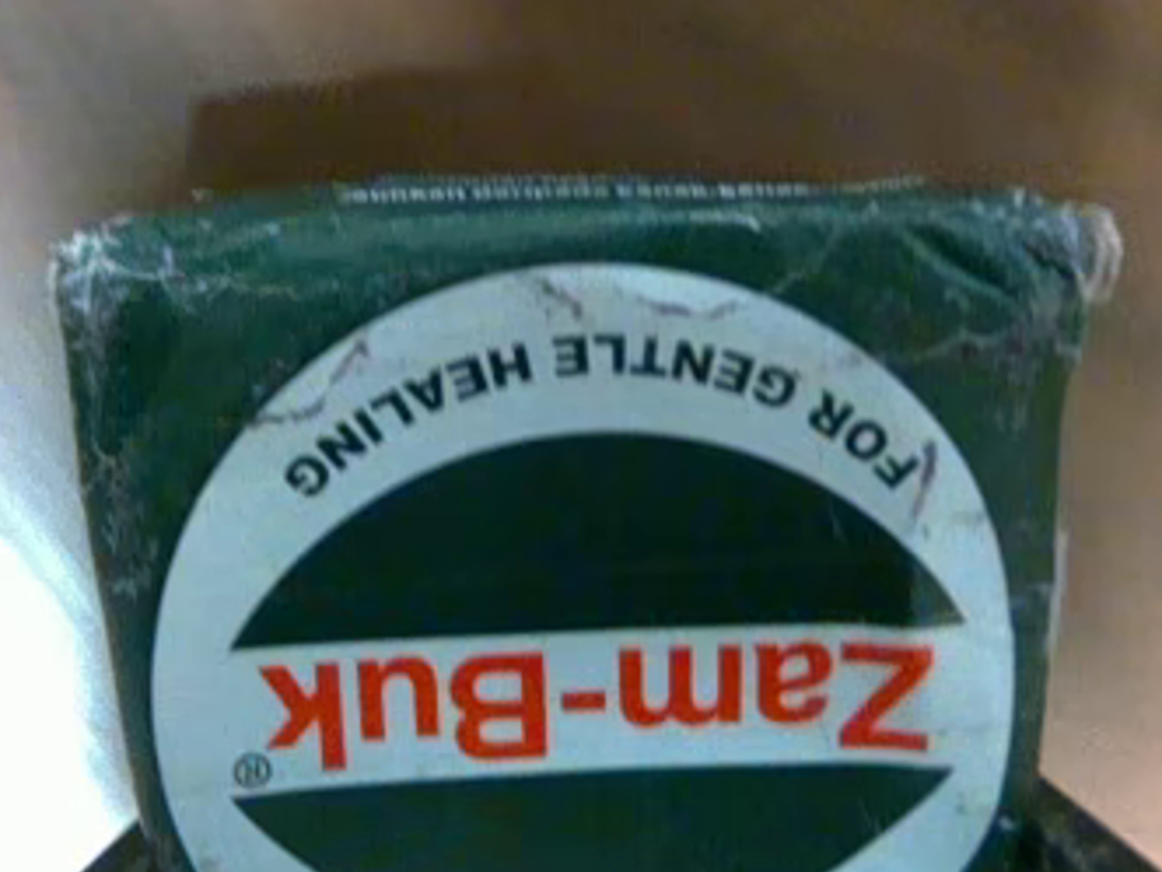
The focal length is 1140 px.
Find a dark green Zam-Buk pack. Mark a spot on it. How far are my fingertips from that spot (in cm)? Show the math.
Where the fingertips would meet: at (565, 868), depth ≈ 9.5 cm
Dark green Zam-Buk pack: at (572, 453), depth ≈ 6.8 cm
Forward = object depth - fingertip depth = 6.8 - 9.5 = -2.7 cm
Right of the fingertips ≈ 0.0 cm
Down from the fingertips ≈ -3.5 cm
Distance = √(forward² + right² + down²) = √((-2.7)² + 0.0² + (-3.5)²) = 4.4 cm
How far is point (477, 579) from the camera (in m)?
0.068
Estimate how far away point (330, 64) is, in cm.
8.8
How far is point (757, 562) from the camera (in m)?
0.069
